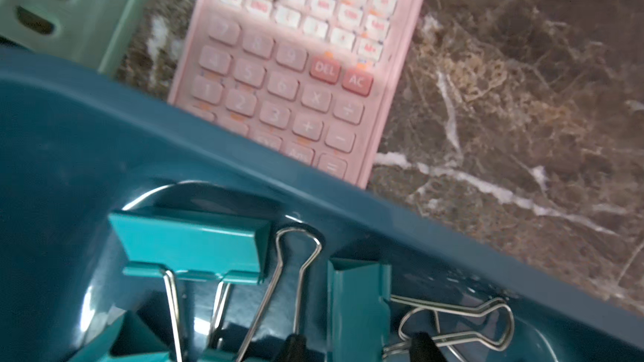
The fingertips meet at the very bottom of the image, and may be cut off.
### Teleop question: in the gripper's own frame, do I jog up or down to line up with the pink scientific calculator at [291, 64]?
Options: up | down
up

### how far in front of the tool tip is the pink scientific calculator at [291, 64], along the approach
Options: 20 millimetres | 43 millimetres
43 millimetres

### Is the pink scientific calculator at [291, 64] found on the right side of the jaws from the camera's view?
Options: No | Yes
No

